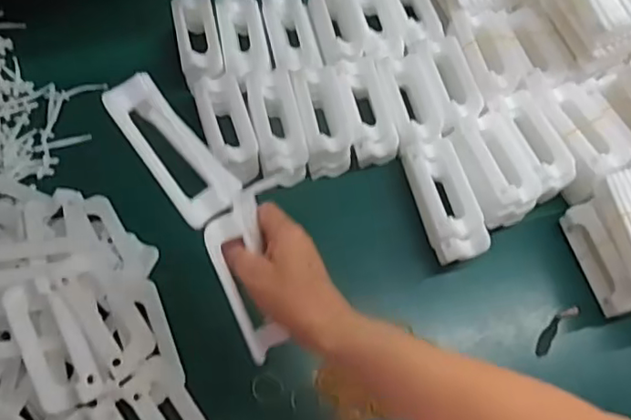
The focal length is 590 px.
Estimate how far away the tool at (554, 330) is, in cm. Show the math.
Edges: (575, 306), (535, 355)
Physical span parallel to the image plane ≈ 6.7 cm
Apparent span = sqrt((575 - 535)^2 + (355 - 306)^2) = 63 px
Depth = focal length * physical span / apparent span = 590 * 6.7 / 63 = 62.7 cm
